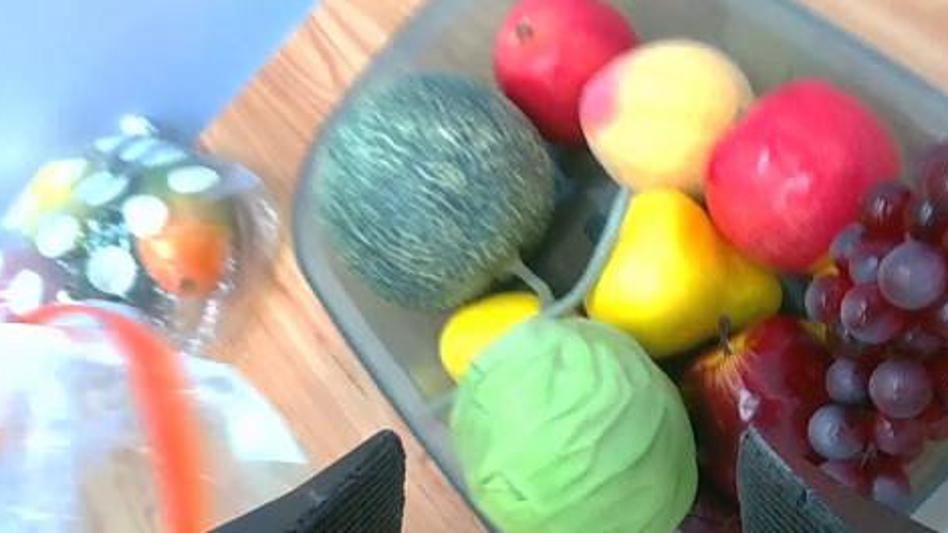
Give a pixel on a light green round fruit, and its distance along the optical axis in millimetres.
(x=569, y=437), 256 millimetres

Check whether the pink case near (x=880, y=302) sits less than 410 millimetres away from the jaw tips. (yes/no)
not in frame

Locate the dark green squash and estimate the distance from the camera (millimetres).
(x=432, y=186), 347 millimetres

